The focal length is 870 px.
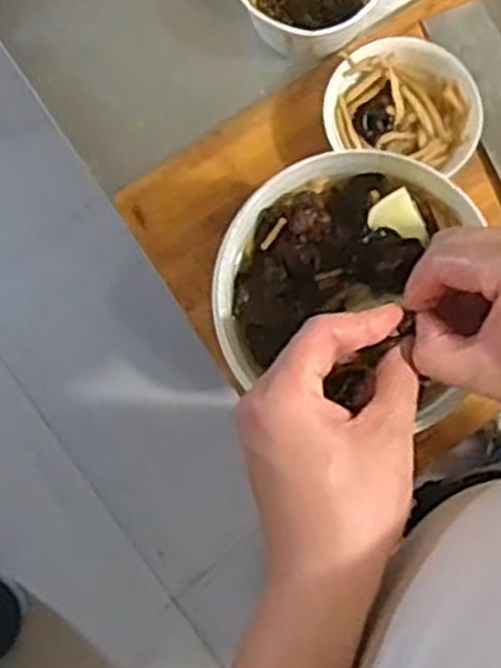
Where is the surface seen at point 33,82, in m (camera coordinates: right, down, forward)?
(-0.177, -0.207, 0.711)

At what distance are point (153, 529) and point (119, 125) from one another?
93.2cm

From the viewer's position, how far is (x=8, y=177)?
4.858 feet

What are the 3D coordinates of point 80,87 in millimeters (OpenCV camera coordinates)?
(-139, -203, 708)

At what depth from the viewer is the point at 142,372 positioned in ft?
4.888

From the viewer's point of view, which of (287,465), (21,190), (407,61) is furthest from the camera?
(21,190)

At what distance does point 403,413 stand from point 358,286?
137 mm

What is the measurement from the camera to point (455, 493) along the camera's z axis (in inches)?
18.48

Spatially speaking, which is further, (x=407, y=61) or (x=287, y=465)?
(x=407, y=61)

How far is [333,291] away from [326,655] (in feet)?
0.730

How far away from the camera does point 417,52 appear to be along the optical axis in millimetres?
625

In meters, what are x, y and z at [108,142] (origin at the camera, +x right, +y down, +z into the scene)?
(-0.114, -0.156, 0.702)

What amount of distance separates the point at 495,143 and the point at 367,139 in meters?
0.103

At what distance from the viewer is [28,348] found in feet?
4.914

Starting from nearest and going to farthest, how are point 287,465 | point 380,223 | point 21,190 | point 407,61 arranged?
point 287,465
point 380,223
point 407,61
point 21,190

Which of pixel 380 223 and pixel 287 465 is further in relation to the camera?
pixel 380 223

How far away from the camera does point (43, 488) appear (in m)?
1.510

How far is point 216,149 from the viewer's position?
673 millimetres

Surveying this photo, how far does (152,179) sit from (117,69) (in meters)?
0.107

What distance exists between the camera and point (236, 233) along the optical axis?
0.523m

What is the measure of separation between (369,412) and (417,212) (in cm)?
16.6

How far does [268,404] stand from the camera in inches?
16.15
